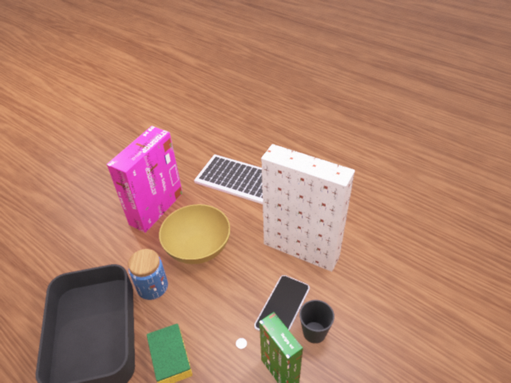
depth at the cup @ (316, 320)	1016 millimetres
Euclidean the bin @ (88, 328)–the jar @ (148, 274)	197 millimetres
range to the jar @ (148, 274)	1007 millimetres
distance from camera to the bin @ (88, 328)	1030 millimetres
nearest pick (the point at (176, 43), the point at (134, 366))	the point at (134, 366)
